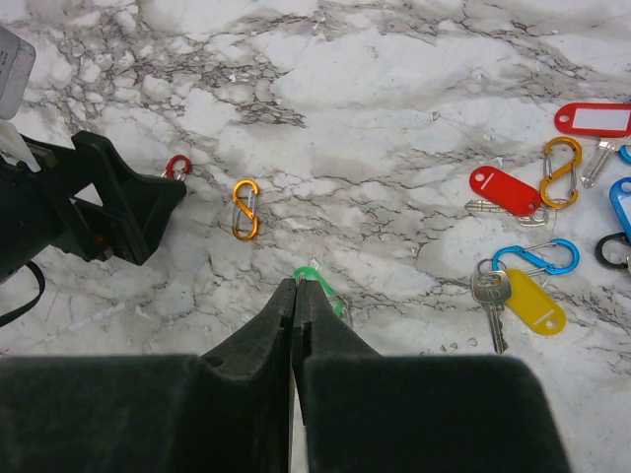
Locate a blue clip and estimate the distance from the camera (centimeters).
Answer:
[537,259], 24.7 centimeters

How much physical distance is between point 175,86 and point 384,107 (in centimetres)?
20.3

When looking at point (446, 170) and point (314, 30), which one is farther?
point (314, 30)

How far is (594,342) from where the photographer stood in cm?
23.5

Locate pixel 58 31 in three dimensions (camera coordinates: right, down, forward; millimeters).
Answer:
(-293, -235, 434)

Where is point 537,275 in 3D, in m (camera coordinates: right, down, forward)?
(0.144, 0.024, 0.251)

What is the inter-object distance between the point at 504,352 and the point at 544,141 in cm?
14.7

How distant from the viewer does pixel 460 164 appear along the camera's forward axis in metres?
0.279

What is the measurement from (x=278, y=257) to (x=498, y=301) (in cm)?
15.9

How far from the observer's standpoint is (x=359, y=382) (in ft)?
0.107

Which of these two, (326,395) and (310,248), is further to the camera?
(310,248)

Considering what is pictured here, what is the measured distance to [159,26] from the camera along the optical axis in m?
0.392

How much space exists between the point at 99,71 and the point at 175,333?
291mm

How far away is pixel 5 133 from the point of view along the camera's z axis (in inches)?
8.07

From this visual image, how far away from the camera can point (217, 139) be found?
0.343 meters

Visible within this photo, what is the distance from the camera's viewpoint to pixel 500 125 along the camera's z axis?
0.277 meters

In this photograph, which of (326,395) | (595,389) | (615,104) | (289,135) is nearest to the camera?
(326,395)

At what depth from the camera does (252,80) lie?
34.6cm
